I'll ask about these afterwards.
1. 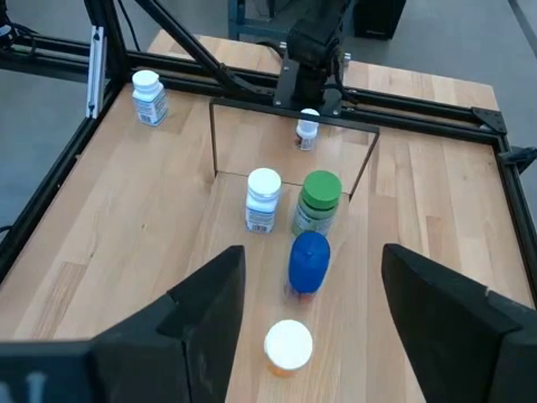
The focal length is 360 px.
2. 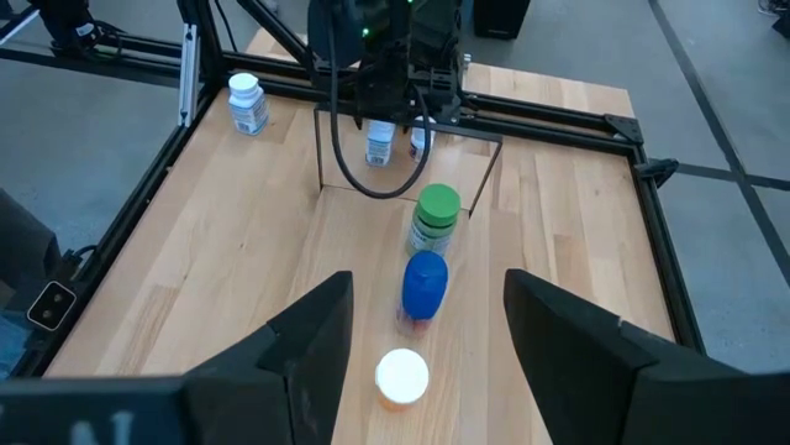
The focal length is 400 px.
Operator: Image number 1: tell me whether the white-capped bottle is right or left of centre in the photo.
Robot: left
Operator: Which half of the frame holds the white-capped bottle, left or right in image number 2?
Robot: left
